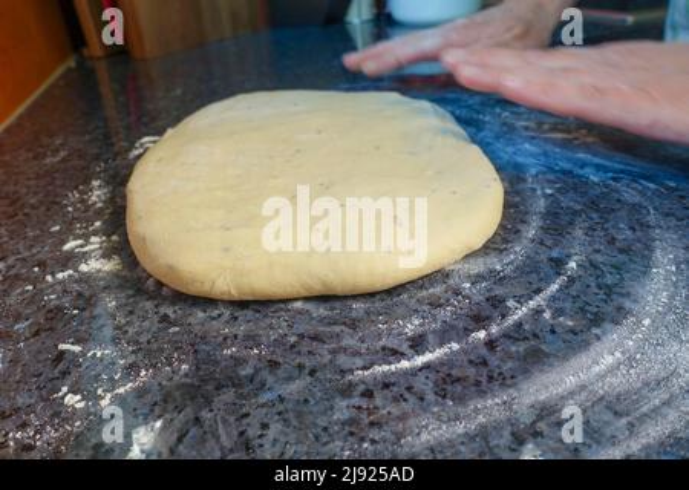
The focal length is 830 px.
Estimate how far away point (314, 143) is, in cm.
60.3
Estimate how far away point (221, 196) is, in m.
0.547
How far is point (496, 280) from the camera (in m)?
0.500
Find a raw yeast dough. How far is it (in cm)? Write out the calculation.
Position in the image: (308, 195)
Endpoints: (127, 210), (498, 182)
Size in the image = √((498 − 127)² + (210 − 182)²) = 372 px
Physical size ≈ 24.0 cm
Distance from the camera = focal length × physical size ÷ size in the image = 830 × 24.0 ÷ 372 = 53.5 cm
